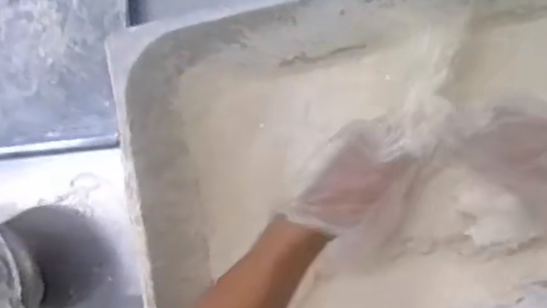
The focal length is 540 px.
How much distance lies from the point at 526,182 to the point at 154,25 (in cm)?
34.9

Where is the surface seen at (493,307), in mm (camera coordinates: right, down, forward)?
(199, 141, 460)

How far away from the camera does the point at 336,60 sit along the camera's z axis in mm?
591

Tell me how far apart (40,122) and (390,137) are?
40.9 cm

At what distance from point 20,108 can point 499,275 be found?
555mm

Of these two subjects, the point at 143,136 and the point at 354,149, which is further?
the point at 143,136

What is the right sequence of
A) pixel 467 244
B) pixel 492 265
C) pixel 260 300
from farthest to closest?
pixel 492 265 → pixel 467 244 → pixel 260 300

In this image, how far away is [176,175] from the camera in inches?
21.87

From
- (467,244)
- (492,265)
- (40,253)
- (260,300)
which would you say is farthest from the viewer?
(40,253)

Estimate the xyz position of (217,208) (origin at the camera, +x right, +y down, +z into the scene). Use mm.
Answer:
(-53, 56, 585)

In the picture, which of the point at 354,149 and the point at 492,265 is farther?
the point at 492,265

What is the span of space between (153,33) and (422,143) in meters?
0.253

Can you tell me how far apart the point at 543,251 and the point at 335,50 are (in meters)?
0.316

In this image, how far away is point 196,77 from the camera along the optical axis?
561 mm

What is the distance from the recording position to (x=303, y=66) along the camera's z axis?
0.592 meters

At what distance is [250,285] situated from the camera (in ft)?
1.337

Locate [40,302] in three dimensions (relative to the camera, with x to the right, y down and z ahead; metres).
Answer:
(-0.239, 0.158, 0.639)

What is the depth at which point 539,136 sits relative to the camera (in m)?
0.395

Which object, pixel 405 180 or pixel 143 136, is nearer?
pixel 405 180

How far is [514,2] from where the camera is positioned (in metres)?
0.504

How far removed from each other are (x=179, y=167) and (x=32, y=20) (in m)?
0.272

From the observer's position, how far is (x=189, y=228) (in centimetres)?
55.6

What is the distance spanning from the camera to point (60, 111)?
0.667 meters
